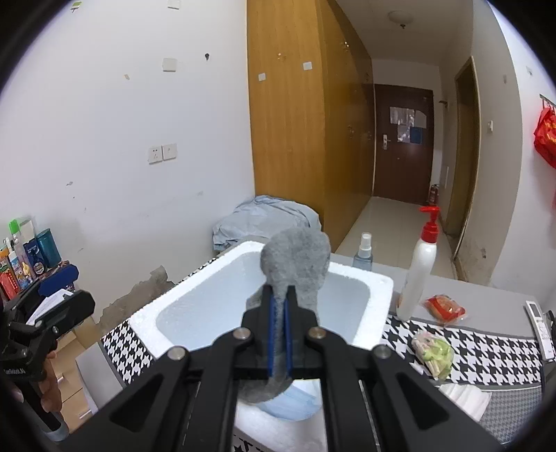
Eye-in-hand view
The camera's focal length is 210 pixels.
point [361, 247] distance to camera (metres) = 0.348
point [132, 351] depth estimate (metres) = 0.266
range point [361, 247] to point [219, 239] (metres) = 1.109
camera range to point [408, 208] (metres) = 3.001
which nearer point [219, 239] vs point [288, 253] = point [288, 253]
point [222, 319] distance from point [132, 351] (metres) = 0.224
